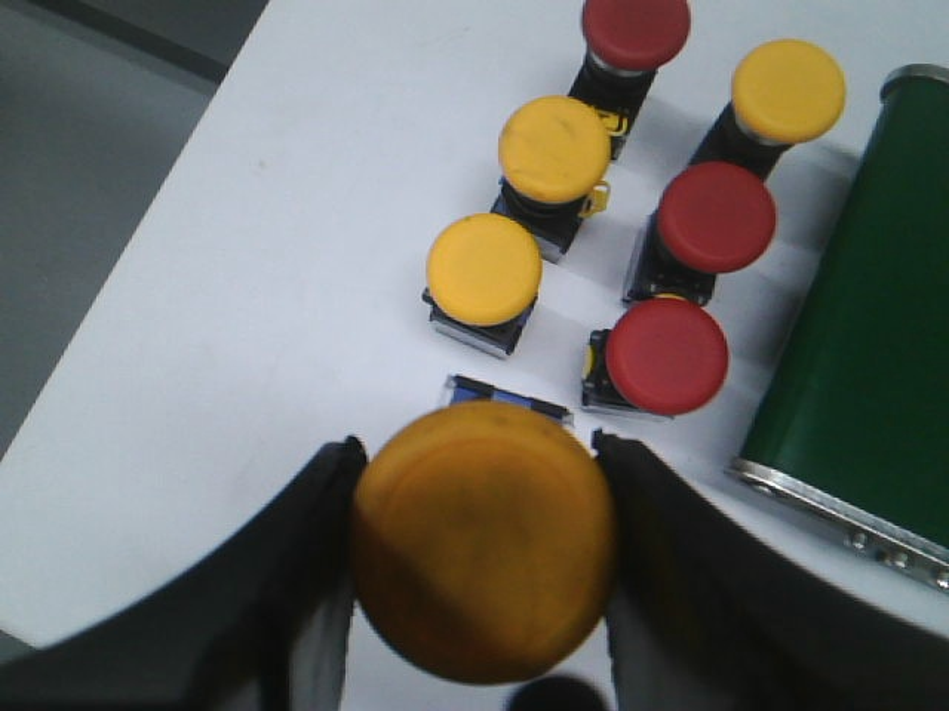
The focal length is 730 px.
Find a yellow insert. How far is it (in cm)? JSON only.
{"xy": [485, 258], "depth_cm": 23.8}
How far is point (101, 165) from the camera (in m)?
1.157
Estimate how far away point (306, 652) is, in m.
0.085
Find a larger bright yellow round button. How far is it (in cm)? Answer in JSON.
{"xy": [789, 88], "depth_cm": 24.9}
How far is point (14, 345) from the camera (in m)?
1.103
